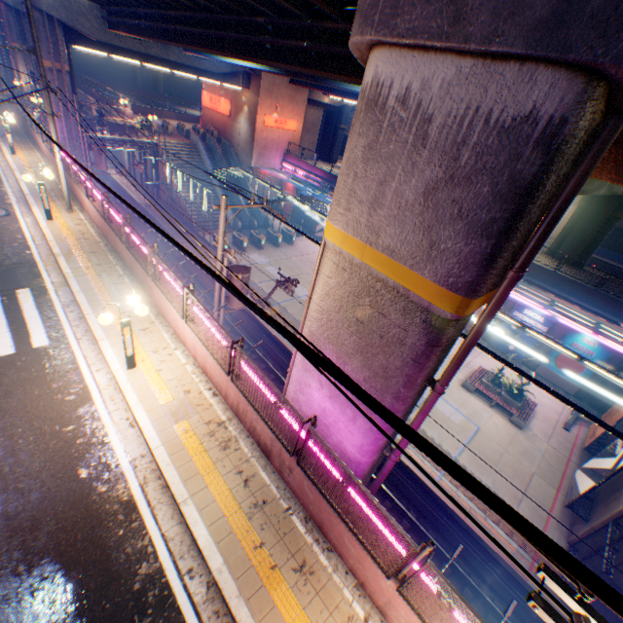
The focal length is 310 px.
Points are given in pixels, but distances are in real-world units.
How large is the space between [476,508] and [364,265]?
14.1 meters

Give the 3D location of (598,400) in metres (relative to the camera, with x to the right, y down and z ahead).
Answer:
(19.46, 6.04, 21.14)

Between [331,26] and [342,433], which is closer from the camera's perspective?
[342,433]

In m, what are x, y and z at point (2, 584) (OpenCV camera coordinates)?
(-4.87, 4.30, 4.91)

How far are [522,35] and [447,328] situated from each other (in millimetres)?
3789

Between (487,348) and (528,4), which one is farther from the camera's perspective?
(487,348)

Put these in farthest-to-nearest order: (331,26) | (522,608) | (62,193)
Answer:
(62,193), (522,608), (331,26)

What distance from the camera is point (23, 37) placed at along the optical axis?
29234mm

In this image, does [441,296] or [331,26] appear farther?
[331,26]

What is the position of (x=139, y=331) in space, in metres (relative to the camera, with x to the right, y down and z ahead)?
(-5.37, 0.62, 9.73)

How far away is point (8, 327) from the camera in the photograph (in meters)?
8.99

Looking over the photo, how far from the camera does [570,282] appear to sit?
20.7m

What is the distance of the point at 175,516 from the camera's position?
614 centimetres

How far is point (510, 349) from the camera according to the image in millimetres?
24203

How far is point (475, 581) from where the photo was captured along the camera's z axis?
41.0 feet

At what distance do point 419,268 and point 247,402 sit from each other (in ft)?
16.0

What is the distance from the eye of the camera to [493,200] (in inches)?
162

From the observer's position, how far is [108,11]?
21.1 m

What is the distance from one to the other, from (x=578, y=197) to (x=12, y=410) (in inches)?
1906

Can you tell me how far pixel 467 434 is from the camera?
17.2 meters

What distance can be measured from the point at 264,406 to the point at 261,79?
35.2m

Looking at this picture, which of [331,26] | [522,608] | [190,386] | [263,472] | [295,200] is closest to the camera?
[263,472]

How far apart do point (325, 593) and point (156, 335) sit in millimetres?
7883
